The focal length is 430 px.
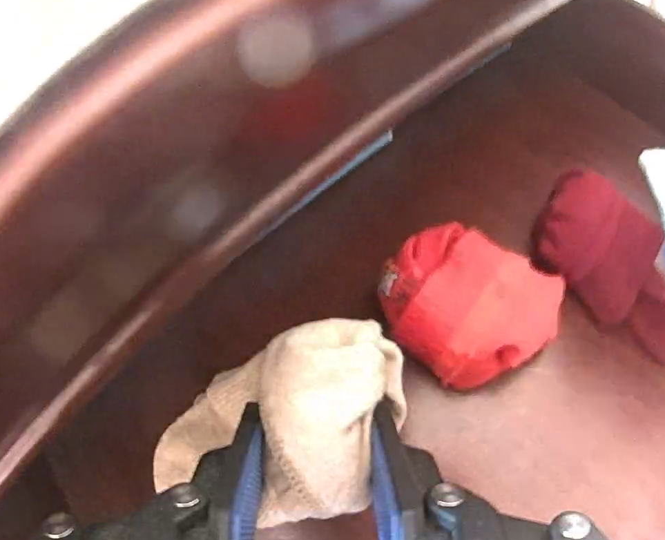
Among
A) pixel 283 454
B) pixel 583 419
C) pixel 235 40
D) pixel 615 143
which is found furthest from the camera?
pixel 615 143

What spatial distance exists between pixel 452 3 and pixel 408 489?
0.327 ft

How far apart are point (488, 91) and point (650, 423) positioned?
0.192 meters

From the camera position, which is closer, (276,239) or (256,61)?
(256,61)

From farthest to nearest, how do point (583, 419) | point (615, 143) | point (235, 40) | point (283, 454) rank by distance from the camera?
point (615, 143) → point (583, 419) → point (283, 454) → point (235, 40)

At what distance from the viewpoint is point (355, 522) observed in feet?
0.438

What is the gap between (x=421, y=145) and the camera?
0.687ft

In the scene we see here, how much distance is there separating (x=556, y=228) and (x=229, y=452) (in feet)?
0.462

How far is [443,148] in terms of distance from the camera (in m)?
0.206

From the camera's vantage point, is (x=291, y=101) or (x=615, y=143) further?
(x=615, y=143)

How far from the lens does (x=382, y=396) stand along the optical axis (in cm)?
11.6

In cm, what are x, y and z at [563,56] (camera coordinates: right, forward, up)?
(14.2, 21.2, 13.5)

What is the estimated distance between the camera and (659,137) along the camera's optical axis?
7.25 inches

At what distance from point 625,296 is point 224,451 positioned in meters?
0.152

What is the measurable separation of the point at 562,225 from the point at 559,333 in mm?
43

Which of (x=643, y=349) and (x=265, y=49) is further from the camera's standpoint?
(x=643, y=349)

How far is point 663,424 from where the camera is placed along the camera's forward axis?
125mm

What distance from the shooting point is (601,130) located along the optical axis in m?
0.194

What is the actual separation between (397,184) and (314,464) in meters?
0.141

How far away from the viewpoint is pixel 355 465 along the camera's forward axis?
10.0cm

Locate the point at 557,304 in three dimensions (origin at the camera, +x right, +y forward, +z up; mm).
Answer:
(83, 141, -11)

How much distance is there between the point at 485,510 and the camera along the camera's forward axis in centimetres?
6.6

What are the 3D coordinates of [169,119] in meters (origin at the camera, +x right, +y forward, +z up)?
(-0.023, 0.054, 0.022)
